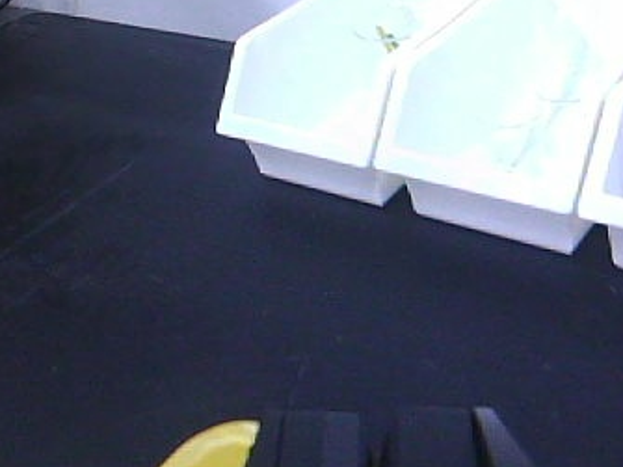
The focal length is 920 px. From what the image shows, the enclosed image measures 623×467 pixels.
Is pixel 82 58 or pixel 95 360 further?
pixel 82 58

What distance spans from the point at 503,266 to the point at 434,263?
0.049 meters

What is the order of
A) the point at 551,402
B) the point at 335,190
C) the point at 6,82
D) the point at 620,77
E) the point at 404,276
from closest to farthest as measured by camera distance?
the point at 551,402 → the point at 620,77 → the point at 404,276 → the point at 335,190 → the point at 6,82

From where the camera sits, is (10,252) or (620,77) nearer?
(620,77)

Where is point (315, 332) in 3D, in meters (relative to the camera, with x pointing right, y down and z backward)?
(0.002, 0.065, -0.604)

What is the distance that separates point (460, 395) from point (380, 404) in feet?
0.154

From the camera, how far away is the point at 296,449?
0.108m

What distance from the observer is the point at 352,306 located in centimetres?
61.6

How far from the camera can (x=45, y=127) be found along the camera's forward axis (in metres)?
0.950

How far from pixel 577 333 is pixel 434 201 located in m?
0.156

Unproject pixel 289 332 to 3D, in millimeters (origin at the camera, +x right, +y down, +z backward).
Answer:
(-15, 65, -610)

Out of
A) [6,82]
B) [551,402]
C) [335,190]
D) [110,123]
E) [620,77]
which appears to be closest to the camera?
[551,402]

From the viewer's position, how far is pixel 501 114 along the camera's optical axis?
2.397ft

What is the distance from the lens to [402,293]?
24.29 inches

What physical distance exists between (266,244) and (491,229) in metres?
0.172

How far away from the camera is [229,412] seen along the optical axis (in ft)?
1.844

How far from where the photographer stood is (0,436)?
0.591 m

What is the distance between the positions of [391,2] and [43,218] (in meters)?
0.360

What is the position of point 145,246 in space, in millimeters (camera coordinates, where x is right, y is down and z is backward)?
(-130, 10, -732)

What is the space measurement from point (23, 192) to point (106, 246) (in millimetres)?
147

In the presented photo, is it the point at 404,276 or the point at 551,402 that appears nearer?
the point at 551,402

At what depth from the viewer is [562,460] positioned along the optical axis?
477mm

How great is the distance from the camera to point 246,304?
64.4 cm
